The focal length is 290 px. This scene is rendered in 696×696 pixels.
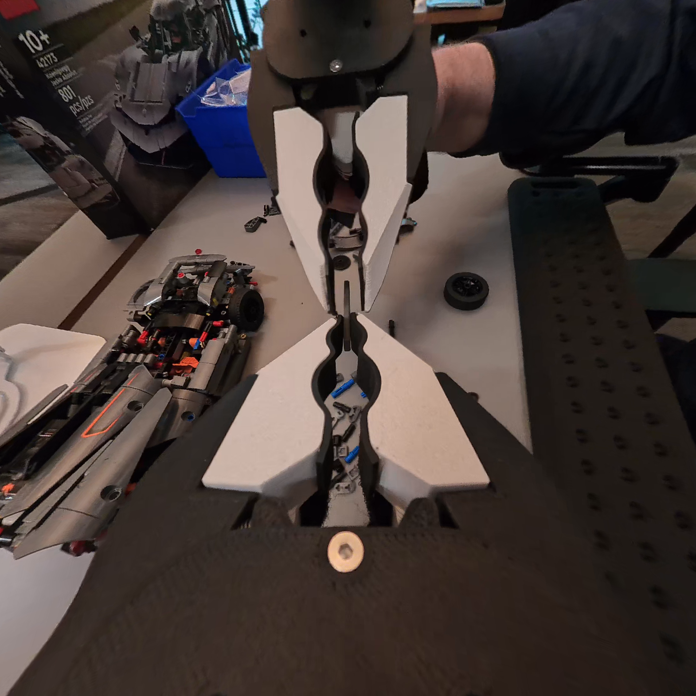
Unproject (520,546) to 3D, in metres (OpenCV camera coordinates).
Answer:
(0.031, 0.036, 0.053)

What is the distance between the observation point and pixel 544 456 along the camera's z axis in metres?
0.215

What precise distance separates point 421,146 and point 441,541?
0.512ft

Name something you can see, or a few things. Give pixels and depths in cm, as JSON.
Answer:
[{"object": "loose black wheel", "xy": [466, 290], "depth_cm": 30.0}, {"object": "grey table", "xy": [452, 358], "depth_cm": 27.6}, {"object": "black perforated board", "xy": [589, 339], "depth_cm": 25.0}]

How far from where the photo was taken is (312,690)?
1.43 inches

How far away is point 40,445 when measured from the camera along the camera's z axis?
17.3 centimetres

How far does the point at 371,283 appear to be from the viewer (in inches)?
5.84

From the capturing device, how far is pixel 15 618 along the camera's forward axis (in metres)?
0.204

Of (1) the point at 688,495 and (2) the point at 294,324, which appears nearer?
(1) the point at 688,495

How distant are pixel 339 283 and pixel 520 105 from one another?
0.215 meters

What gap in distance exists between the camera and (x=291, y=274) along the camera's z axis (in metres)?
0.360

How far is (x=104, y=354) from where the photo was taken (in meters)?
0.260

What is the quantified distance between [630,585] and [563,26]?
1.221 ft

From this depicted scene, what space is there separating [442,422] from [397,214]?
0.107m

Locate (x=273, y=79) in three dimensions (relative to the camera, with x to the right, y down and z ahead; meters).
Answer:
(-0.037, -0.134, 0.146)

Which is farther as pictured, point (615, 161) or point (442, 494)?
point (615, 161)

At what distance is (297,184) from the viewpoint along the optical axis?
0.479ft

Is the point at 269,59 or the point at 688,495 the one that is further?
the point at 688,495
